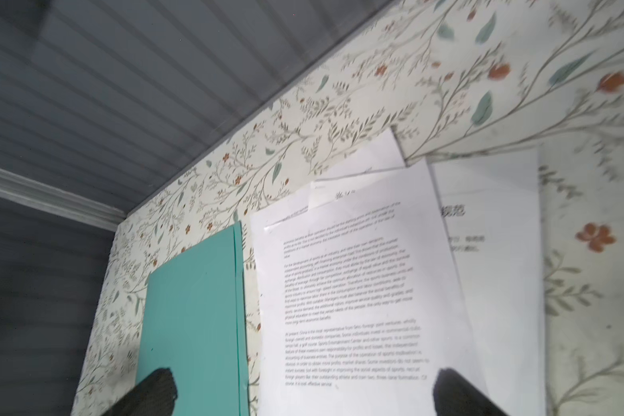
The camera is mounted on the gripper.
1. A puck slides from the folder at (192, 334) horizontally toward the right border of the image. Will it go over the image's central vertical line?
yes
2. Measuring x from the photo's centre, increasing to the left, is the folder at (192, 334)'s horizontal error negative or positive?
positive
